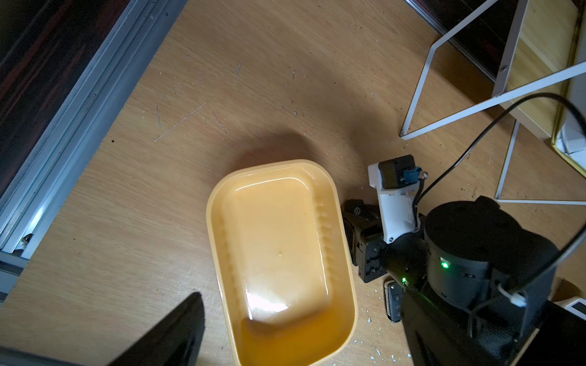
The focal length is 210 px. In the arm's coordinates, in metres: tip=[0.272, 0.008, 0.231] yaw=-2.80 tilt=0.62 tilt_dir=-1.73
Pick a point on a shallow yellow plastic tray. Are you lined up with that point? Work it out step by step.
Shallow yellow plastic tray: pixel (275, 226)
Where the gripper would land if lowered vertically: (251, 230)
Offset right in the image ≈ 0.037 m
Offset up in the image ≈ 0.004 m
Image right, in the arm's axes = (cos(yaw), sin(yaw)) = (cos(-2.80), sin(-2.80)) = (-0.942, -0.335)
Image up, in the arm's axes = (-sin(yaw), cos(yaw)) = (0.335, -0.942)
Move = offset right · image right + offset up · image up = 0.037 · (-0.942, -0.335) + 0.004 · (0.335, -0.942) = (-0.034, -0.016) m
New position = tip + move = (0.272, 0.008) + (-0.034, -0.016) = (0.238, -0.008) m
Distance to move = √((-0.034)² + (-0.016)²) = 0.038 m
Lined up (within 0.02 m)? 0.038 ≥ 0.02, so no
